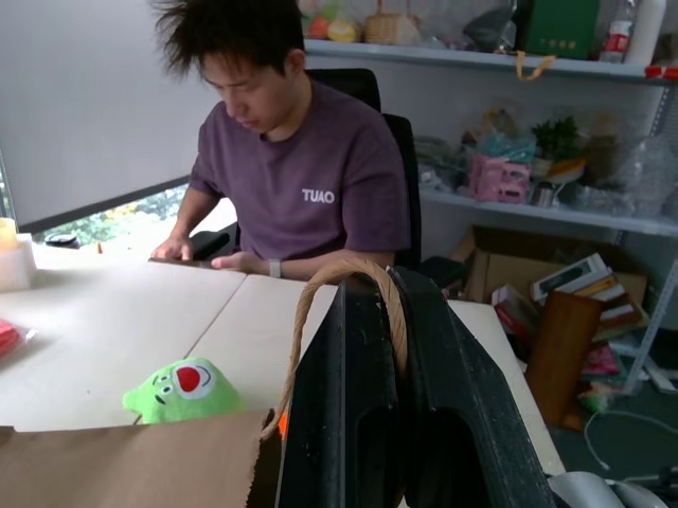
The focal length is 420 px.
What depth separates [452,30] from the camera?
4.834ft

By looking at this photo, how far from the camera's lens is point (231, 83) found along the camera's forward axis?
670mm

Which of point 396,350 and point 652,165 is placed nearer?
point 396,350

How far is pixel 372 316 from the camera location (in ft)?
0.24

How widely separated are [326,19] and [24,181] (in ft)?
3.56

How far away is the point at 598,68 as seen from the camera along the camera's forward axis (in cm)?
125.7

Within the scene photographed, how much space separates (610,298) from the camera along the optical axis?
1.36 metres

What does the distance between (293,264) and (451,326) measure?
878 mm

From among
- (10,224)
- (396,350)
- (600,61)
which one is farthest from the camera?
(600,61)

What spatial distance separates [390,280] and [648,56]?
158.7 centimetres

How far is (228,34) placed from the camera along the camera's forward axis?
1.987ft

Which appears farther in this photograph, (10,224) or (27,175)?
(27,175)

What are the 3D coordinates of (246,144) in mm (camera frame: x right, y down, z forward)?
(-193, -230, 865)

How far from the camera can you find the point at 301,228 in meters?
0.89

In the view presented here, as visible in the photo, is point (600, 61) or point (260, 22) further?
point (600, 61)

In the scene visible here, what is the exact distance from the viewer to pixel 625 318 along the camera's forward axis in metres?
1.38

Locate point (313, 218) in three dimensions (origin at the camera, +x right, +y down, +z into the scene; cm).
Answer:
(-5.4, -7.6, 87.0)

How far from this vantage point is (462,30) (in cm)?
146.5

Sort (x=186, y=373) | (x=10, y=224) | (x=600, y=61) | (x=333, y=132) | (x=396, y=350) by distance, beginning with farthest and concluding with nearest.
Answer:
(x=600, y=61)
(x=333, y=132)
(x=10, y=224)
(x=186, y=373)
(x=396, y=350)

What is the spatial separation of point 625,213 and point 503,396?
5.646ft

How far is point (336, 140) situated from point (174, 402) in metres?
0.60

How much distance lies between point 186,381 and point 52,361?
0.20 metres

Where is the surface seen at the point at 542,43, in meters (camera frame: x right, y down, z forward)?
(0.634, -0.659, 1.284)
